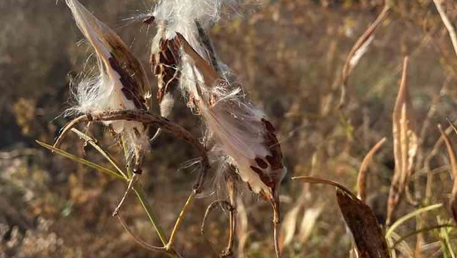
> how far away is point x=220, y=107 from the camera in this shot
The range from the camera to point x=220, y=107 is 30.4 centimeters.
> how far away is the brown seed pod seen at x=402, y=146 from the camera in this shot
The range from the camera to the brown seed pod seen at x=402, y=146 is 38.5 centimeters.
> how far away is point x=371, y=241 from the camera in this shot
The range from the camera to point x=371, y=241 is 31.9 centimeters.
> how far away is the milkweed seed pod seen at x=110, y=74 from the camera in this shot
The range from the camera to the milkweed seed pod seen at x=110, y=74 is 30.6 centimeters.
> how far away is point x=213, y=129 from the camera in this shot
The range from the camera to point x=213, y=129 is 30.5 centimeters.
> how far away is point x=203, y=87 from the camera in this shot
The range from the camera to point x=203, y=87 is 30.1 centimeters.
